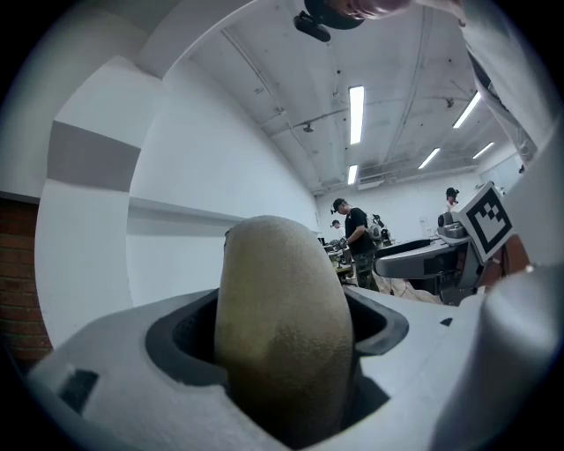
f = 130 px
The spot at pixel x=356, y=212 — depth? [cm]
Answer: Looks like 164.9 cm.
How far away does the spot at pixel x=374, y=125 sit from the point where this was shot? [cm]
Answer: It's roughly 225.2 cm from the lens.
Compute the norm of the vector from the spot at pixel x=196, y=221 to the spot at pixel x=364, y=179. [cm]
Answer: I get 505.6 cm.
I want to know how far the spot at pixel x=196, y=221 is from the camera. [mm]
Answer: Around 863 mm.
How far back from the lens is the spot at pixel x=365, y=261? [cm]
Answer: About 154.8 cm from the camera.
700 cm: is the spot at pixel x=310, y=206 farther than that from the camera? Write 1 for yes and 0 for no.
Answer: 0
